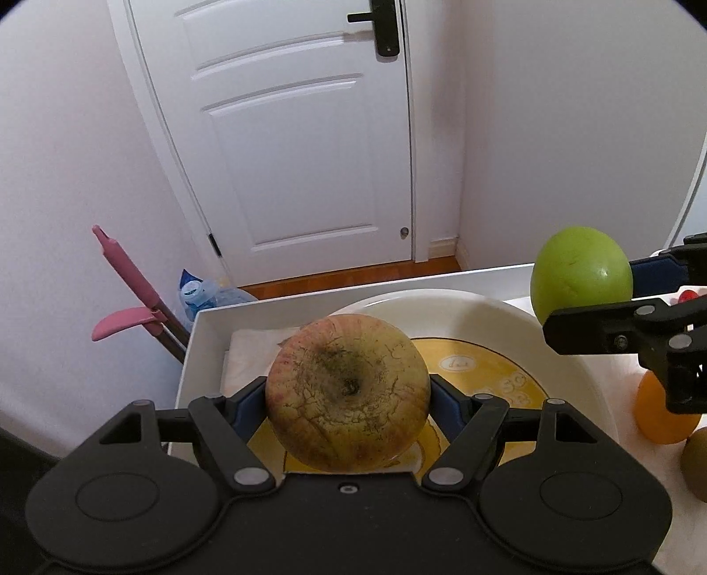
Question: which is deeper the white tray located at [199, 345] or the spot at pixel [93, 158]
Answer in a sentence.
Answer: Of the pair the white tray located at [199, 345] and the spot at pixel [93, 158], the one farther out is the spot at pixel [93, 158].

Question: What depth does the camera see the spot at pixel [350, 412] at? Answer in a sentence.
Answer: The spot at pixel [350, 412] sits 0.115 m from the camera.

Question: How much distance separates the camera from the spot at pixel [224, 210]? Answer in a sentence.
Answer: The distance from the camera to the spot at pixel [224, 210] is 1.071 m.

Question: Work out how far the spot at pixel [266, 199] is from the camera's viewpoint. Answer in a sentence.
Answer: The estimated depth of the spot at pixel [266, 199] from the camera is 1.063 m.

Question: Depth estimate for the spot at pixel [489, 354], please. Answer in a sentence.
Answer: The range from the camera to the spot at pixel [489, 354] is 0.194 m.

